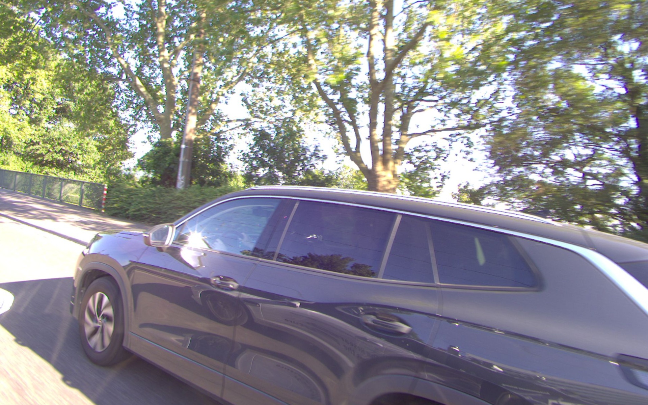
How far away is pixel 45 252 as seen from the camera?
6.65 m

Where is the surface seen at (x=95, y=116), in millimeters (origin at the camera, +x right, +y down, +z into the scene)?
(-12924, -5140, 18737)

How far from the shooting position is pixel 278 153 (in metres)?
12.8

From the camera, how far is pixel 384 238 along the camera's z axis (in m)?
1.84

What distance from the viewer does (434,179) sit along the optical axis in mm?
16290

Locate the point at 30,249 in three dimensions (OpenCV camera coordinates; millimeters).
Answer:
(-5906, 728, 6671)

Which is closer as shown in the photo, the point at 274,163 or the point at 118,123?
the point at 274,163

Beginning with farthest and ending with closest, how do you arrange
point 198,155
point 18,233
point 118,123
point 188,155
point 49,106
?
point 49,106 → point 118,123 → point 198,155 → point 188,155 → point 18,233

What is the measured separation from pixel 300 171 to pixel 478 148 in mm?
7156

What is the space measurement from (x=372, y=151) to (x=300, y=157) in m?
3.75

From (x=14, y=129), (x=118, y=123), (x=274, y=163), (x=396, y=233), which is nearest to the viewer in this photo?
(x=396, y=233)

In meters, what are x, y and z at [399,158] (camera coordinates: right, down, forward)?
(2.55, -1.78, 11.52)

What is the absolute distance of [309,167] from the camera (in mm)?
14010

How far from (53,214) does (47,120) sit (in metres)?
41.4

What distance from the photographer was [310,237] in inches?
145

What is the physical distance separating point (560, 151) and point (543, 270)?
352 inches

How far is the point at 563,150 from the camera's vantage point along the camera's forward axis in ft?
26.9

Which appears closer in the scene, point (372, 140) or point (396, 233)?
point (396, 233)

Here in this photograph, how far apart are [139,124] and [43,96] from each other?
25598 millimetres

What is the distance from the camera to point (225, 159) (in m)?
16.6

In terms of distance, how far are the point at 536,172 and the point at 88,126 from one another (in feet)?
75.5

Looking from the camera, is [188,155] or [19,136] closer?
[188,155]

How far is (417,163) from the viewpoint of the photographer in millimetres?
13535
